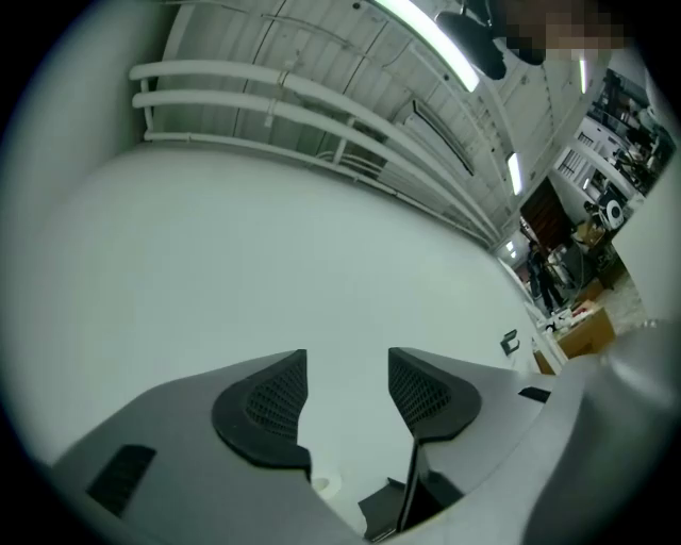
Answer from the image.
1. The spot at (319,159) further away than the spot at (260,297)? Reply YES or NO.
YES.
